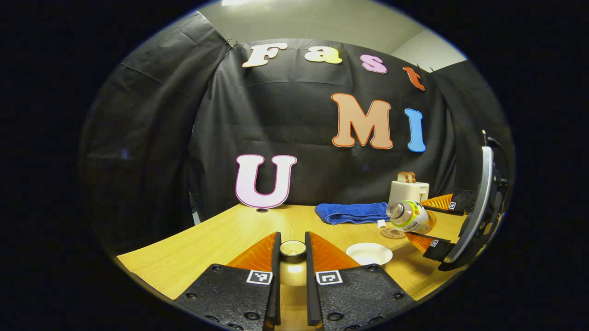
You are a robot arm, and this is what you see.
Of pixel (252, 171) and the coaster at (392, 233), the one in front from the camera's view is the coaster at (392, 233).
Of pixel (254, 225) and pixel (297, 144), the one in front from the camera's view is pixel (254, 225).
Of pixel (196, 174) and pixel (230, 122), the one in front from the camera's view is pixel (196, 174).
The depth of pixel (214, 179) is 641 millimetres.
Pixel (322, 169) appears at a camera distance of 709 millimetres.
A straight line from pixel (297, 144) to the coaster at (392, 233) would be 599 millimetres long.
